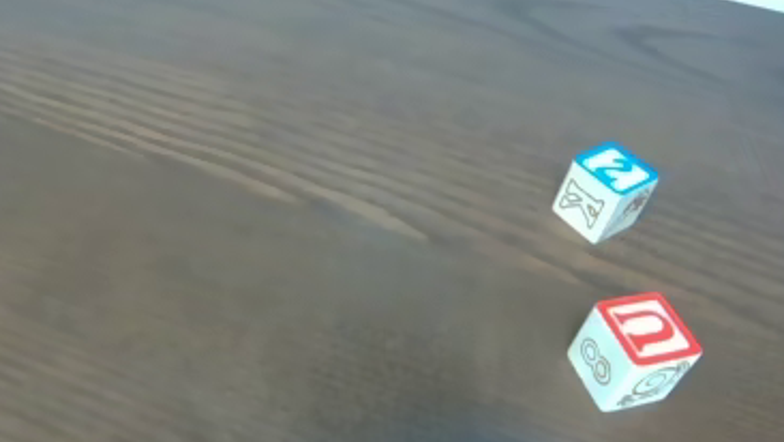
- Does the block at x=637, y=346 fit in 1.8 cm of space side to side? True or false?
- False
- How far apart, point to point, are the cube at x=611, y=181 and the block at x=637, y=346 (centimeters)? Reply in plain English.
- Taking depth into account, the cube at x=611, y=181 and the block at x=637, y=346 are 9.4 cm apart.
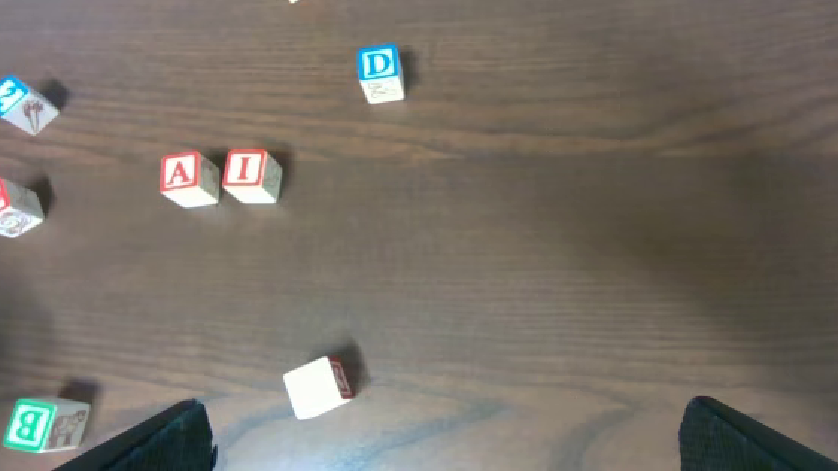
- Does the red-faced cube at x=252, y=170 fit in 2 cm of space side to side? True or false?
- False
- How far apart, point to point, are the red-faced cube at x=252, y=170 and the block at x=6, y=212 (centimeters)? Reply in plain English.
- Taking depth into account, the red-faced cube at x=252, y=170 and the block at x=6, y=212 are 19.8 cm apart.
